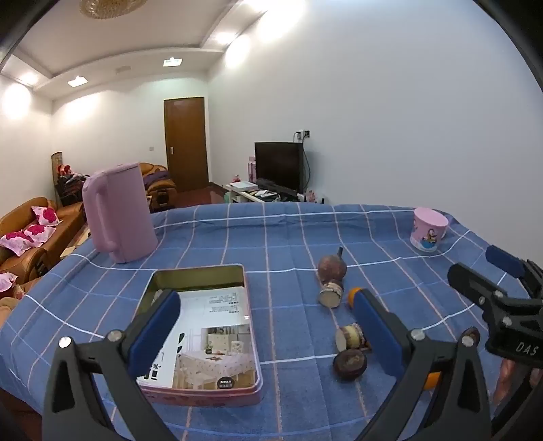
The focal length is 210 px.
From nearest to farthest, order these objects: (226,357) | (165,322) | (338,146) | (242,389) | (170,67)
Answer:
(165,322), (242,389), (226,357), (338,146), (170,67)

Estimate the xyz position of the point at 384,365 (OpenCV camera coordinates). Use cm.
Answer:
(5.0, 5.6, 6.3)

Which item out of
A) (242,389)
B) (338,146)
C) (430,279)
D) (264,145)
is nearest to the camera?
(242,389)

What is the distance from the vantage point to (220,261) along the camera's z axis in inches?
16.07

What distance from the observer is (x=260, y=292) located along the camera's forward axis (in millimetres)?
322

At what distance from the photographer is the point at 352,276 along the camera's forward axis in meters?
0.35

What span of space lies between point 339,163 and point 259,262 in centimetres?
133.2

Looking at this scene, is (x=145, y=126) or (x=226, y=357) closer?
(x=226, y=357)

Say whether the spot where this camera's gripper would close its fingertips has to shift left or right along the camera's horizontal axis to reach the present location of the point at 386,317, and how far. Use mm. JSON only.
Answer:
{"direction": "right", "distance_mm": 54}

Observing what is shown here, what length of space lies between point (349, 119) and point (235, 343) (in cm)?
151.4

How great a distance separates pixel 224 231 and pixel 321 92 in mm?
1522

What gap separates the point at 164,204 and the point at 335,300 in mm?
3282

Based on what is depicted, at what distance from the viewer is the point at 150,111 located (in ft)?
10.47

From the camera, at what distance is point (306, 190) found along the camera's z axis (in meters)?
1.84

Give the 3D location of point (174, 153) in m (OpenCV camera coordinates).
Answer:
(-1.896, -1.637, 3.829)

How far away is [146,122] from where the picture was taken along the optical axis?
3231 millimetres

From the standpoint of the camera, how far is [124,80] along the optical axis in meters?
2.58

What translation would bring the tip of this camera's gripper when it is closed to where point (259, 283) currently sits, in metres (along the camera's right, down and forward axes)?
(-0.010, 0.052, 0.212)

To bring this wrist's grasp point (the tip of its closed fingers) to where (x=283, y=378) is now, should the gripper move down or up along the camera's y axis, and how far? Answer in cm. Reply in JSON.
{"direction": "down", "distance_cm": 12.5}

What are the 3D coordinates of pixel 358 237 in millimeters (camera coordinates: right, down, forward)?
(230, 15, 476)

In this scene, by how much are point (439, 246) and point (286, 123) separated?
6.037 ft

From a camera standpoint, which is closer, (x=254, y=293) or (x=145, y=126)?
(x=254, y=293)

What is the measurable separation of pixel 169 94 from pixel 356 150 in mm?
3997

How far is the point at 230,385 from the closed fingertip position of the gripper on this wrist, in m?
0.14

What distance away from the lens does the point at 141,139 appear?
330.2 centimetres

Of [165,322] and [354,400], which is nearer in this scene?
[165,322]

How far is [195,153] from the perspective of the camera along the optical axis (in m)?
4.07
